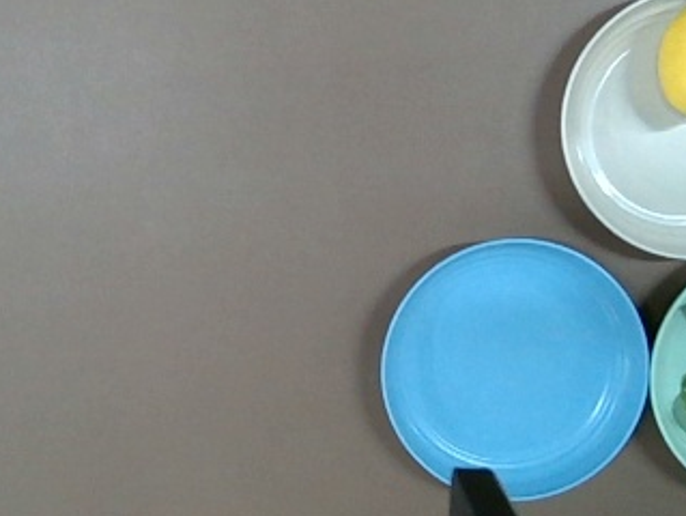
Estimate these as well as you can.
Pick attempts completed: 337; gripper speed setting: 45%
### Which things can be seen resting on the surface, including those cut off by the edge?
A blue plate, a white dish, a green dish and a yellow object

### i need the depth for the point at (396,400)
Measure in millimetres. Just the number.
646

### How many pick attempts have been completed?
337 pick attempts

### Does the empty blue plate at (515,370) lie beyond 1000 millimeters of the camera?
No

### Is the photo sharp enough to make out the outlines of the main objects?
Yes, the outlines are clear, though the image is a little soft and grainy.

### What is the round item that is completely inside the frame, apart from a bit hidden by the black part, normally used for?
It is normally used for serving or holding food.

